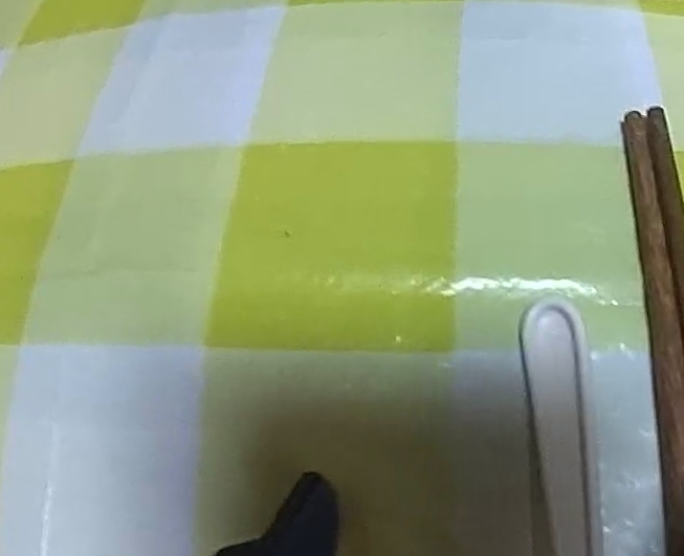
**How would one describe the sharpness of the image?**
The image is somewhat soft and lacks fine detail.

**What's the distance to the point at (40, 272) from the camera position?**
16.7 cm.

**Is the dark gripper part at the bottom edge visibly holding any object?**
No, it is not visibly holding any object.

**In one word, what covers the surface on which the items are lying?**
Tablecloth

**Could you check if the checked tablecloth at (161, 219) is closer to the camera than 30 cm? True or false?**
True.

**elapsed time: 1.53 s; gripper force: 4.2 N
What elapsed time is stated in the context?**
The stated elapsed time is 1.53 s.

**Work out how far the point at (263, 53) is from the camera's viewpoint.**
18.8 cm.

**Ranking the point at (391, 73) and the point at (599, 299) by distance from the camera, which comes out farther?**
The point at (391, 73).

